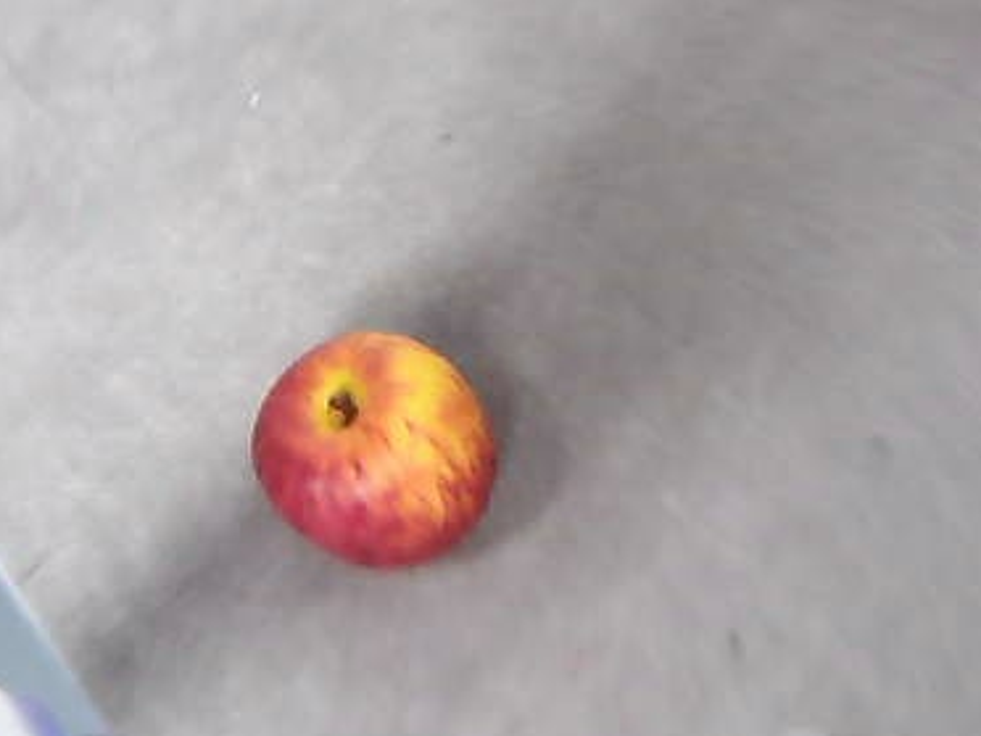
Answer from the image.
Input: Looking at the picture, what's the actual width of the apple?
a) 16 millimetres
b) 35 millimetres
c) 77 millimetres
Output: c) 77 millimetres
